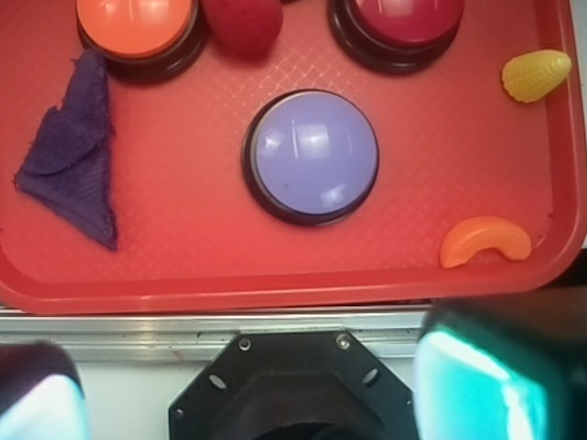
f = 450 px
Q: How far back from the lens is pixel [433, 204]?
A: The camera is 29.9 centimetres from pixel [433, 204].
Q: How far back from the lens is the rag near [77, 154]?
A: The camera is 26.1 centimetres from the rag near [77, 154].
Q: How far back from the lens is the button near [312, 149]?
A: The camera is 26.0 centimetres from the button near [312, 149].
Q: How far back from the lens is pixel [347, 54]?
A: The camera is 29.6 centimetres from pixel [347, 54].
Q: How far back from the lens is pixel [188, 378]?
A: The camera is 27.6 centimetres from pixel [188, 378].
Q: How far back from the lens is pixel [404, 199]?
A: The camera is 29.7 centimetres from pixel [404, 199].
